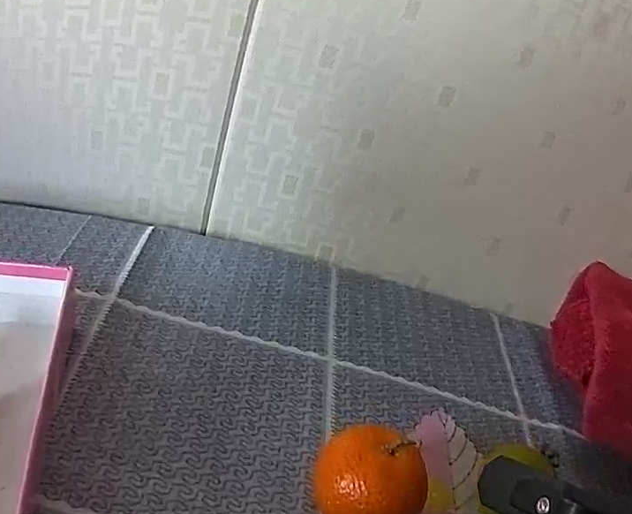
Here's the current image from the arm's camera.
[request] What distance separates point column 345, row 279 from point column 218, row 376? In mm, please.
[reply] Roughly 110 millimetres.
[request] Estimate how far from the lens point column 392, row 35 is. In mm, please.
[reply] Estimated at 256 millimetres.
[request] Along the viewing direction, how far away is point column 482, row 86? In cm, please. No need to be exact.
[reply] The camera is 27 centimetres from point column 482, row 86.
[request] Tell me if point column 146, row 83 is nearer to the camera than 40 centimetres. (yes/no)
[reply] Yes
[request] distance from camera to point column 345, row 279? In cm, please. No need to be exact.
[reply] Depth: 30 centimetres.
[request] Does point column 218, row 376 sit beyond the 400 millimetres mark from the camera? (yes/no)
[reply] No
